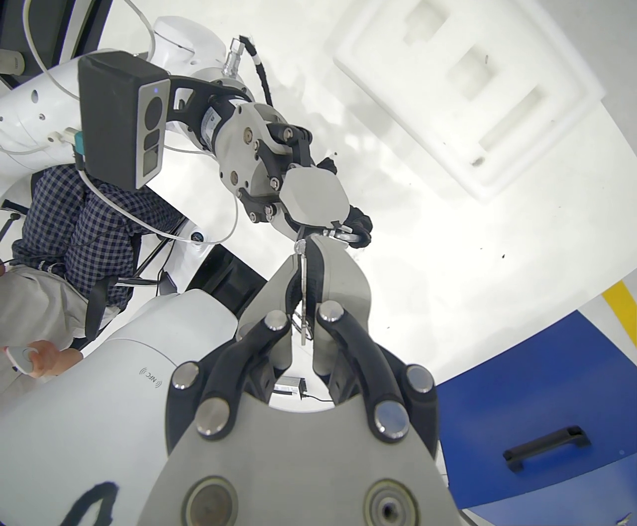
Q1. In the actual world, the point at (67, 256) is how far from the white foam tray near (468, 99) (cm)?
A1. about 100.6 centimetres

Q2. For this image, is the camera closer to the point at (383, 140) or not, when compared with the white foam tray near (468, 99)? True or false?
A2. false

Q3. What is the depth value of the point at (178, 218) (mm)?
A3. about 975 millimetres

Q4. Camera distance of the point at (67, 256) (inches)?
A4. about 25.8 inches

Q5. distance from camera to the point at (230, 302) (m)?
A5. about 0.969 metres

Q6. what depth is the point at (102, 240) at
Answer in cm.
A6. about 66.2 centimetres

